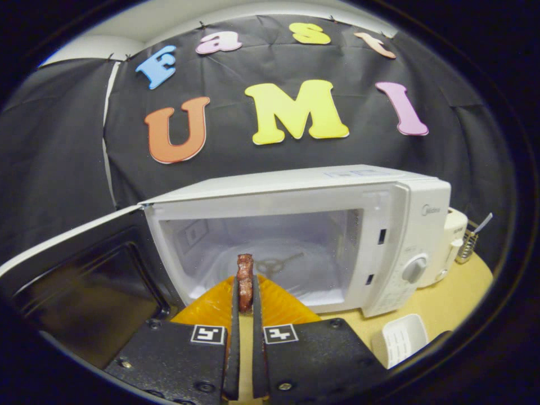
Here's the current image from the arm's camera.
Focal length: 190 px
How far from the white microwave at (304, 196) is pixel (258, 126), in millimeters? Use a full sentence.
distance from pixel (258, 126) to the white microwave at (304, 196) is roughly 501 millimeters
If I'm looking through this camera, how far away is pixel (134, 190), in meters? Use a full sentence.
Relative to the camera, pixel (134, 190) sits at a depth of 0.578 meters.
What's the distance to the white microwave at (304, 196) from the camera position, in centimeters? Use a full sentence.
In camera coordinates, the white microwave at (304, 196) has a depth of 20.1 centimeters.
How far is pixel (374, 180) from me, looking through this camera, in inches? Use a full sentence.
The z-distance from the camera to pixel (374, 180) is 7.2 inches.
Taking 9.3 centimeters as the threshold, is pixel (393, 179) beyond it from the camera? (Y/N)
Y.
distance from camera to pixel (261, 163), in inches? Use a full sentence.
Measured from the camera, pixel (261, 163) is 24.4 inches away.
